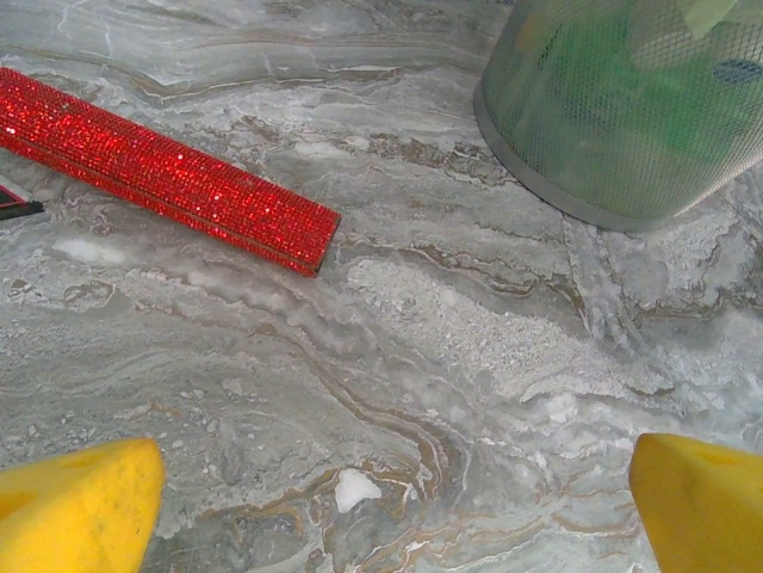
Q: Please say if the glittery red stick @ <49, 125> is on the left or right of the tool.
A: Left.
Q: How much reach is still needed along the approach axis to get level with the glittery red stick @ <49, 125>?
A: 166 millimeters.
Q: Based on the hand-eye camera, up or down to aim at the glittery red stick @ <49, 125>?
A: Up.
